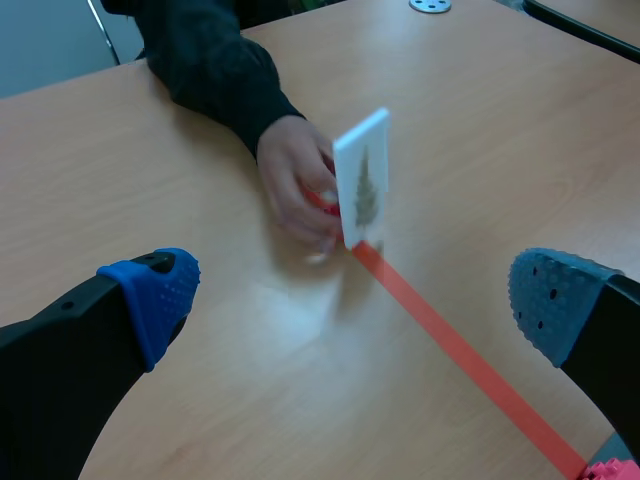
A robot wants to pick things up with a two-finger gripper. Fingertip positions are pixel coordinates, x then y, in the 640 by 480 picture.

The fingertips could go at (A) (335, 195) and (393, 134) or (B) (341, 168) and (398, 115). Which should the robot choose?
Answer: A

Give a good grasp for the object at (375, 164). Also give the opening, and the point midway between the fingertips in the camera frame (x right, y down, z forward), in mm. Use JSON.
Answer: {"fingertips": [[326, 194], [390, 129]], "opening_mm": 86, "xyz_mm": [27, -64, 286]}

